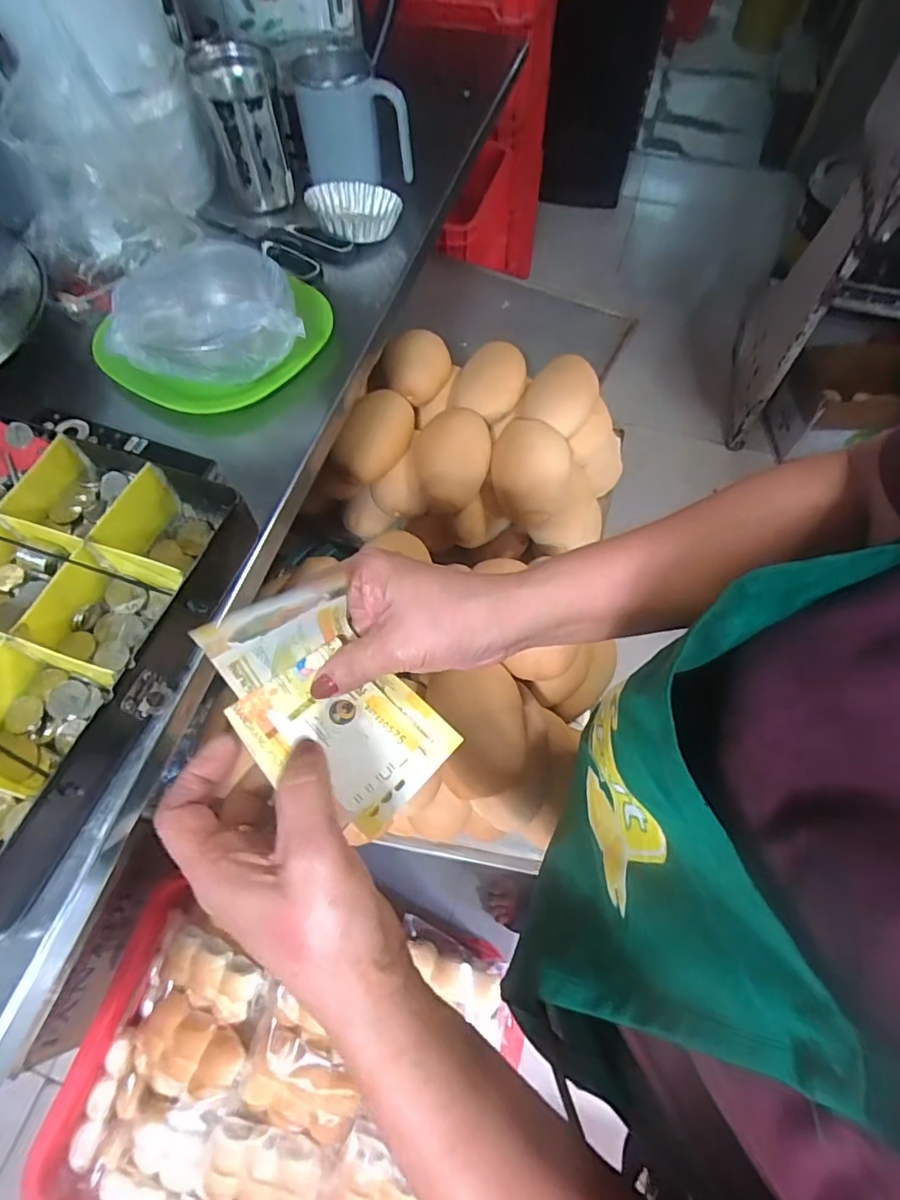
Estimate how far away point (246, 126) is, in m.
0.524
